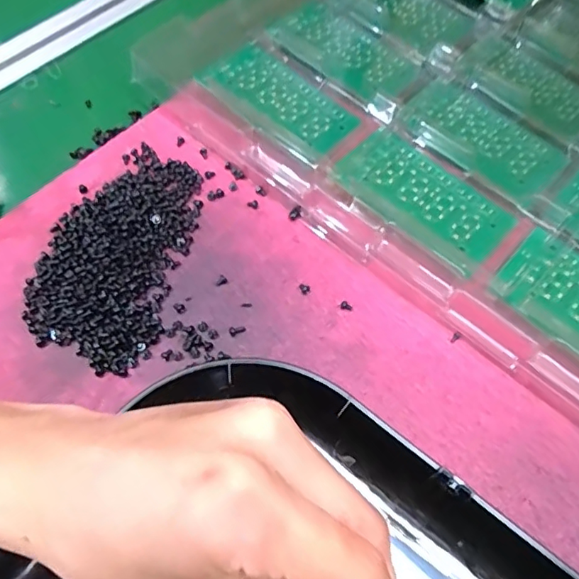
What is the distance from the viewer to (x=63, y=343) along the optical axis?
0.277m

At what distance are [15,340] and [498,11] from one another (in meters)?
0.399

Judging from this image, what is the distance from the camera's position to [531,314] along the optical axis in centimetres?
28.1

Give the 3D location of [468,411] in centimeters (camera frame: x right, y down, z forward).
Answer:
(9.3, 6.3, 26.9)

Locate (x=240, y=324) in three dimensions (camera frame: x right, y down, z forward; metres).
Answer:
(-0.027, 0.019, 0.287)

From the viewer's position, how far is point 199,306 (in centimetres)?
29.1

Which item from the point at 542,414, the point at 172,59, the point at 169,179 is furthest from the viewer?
the point at 172,59

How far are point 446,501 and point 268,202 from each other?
7.59 inches

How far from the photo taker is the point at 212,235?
314mm

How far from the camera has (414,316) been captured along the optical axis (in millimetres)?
292

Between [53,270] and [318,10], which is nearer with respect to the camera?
[53,270]

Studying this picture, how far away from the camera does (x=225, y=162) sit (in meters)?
0.335

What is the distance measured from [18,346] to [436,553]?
0.232 metres

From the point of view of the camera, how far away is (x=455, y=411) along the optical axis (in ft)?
0.885

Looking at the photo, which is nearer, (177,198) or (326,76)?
(177,198)

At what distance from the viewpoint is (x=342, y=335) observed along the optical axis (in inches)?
11.26

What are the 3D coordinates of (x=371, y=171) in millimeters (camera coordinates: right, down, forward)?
(51, -73, 324)

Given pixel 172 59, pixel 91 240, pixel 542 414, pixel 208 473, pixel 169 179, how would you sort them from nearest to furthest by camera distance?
pixel 208 473, pixel 542 414, pixel 91 240, pixel 169 179, pixel 172 59

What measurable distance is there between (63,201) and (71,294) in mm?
67

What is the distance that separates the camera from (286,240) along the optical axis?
31.3 cm

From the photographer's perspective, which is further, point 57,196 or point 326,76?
point 326,76

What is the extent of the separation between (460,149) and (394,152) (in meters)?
0.046

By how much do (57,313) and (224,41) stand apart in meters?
0.231
